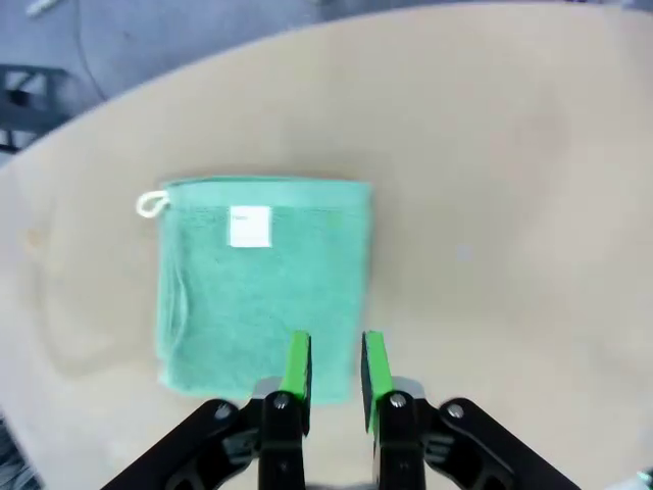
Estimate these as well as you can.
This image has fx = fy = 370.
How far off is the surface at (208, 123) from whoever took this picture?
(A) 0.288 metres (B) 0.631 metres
A
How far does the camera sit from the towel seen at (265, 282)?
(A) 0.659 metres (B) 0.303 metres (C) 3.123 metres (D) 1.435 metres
B
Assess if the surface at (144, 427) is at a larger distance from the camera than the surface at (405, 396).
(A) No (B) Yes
B
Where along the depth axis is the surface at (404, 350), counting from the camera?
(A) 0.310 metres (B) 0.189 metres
A
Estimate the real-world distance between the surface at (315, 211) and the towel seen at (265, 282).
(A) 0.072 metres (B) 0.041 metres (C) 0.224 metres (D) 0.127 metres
A
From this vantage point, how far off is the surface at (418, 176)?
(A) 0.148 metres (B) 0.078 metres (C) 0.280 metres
C
